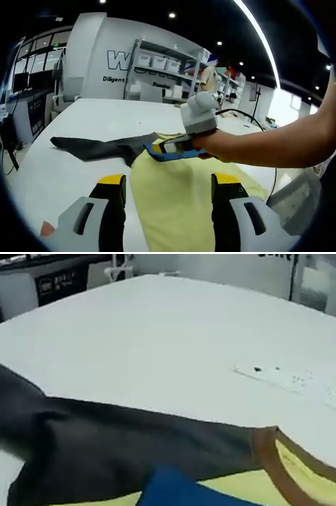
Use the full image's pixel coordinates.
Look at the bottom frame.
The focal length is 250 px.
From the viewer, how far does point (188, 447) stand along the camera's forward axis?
7.39 inches

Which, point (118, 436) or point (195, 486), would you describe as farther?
point (118, 436)

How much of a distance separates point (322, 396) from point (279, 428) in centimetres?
10.8

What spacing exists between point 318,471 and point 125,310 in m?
0.441

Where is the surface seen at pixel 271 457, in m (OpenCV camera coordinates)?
(0.085, 0.058, 0.185)

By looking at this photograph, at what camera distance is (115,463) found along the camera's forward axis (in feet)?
0.529

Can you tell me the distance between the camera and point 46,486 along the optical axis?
0.439 feet

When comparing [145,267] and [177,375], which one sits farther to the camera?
[145,267]

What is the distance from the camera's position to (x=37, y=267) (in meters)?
1.640

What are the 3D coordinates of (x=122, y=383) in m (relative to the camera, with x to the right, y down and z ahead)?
(-0.048, 0.004, 0.267)

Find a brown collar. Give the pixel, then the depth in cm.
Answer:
[302, 476], 17.2 cm

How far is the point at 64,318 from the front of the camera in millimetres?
452

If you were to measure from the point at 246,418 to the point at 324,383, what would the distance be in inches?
6.71

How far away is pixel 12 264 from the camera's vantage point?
74.42 inches

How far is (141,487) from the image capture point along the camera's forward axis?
0.155 meters

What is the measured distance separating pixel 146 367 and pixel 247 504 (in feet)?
0.639

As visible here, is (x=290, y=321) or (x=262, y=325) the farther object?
(x=290, y=321)

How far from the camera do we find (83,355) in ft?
1.042
